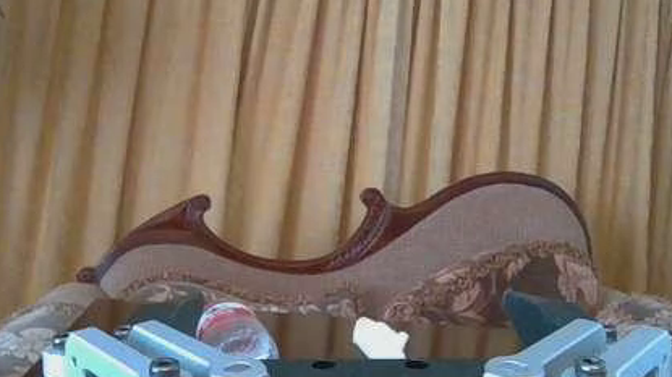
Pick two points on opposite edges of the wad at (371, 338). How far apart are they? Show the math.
True size ≈ 6.6 cm
Opposite edges: (352, 338), (408, 338)
Size in the image = 408 - 352 = 56 px
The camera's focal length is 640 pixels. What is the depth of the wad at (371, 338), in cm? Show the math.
Depth = focal length · true size / size in the image = 640 · 6.6 / 56 = 75.4 cm
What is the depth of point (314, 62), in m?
2.660
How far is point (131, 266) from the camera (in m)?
1.938
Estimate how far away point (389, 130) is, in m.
2.655
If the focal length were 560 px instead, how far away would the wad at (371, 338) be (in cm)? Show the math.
Depth = focal length · true size / size in the image = 560 · 6.6 / 56 = 66.0 cm
